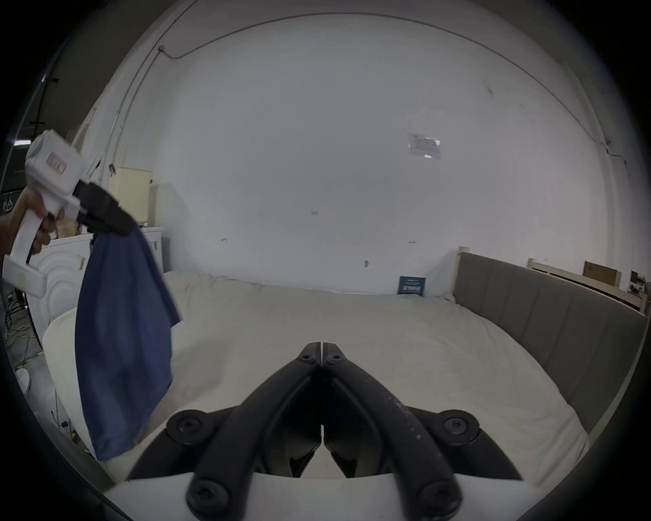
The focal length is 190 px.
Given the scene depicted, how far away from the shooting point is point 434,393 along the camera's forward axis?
35.2cm

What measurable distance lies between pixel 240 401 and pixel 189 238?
140.4 centimetres

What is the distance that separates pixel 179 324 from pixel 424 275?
1325mm

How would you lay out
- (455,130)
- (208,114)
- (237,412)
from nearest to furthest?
(237,412), (455,130), (208,114)

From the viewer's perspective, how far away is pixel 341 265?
1.185 meters

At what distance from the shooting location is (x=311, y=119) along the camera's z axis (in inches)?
41.34

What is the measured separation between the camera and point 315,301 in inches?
37.72

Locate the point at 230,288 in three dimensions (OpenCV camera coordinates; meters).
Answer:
(-0.542, 0.156, 1.006)

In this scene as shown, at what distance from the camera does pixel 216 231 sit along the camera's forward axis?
1.247 meters

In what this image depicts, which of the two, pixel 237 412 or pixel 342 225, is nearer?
pixel 237 412

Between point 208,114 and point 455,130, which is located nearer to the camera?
point 455,130

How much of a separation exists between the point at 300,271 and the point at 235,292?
0.426 m

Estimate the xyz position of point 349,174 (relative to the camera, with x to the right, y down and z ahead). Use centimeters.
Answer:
(14.5, -52.9, 109.3)

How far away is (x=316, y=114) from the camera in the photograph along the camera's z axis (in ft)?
3.410

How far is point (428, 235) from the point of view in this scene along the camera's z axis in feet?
3.597

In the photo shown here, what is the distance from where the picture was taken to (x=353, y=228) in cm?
114.4

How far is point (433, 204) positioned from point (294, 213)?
2.895 feet

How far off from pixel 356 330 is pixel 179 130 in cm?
210.2

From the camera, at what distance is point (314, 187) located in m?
1.129

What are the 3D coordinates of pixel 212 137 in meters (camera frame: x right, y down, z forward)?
(-0.880, -0.961, 1.133)

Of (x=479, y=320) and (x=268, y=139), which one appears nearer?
(x=479, y=320)

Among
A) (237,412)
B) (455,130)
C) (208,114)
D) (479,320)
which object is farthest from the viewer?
(208,114)

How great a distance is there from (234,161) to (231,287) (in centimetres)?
87.6
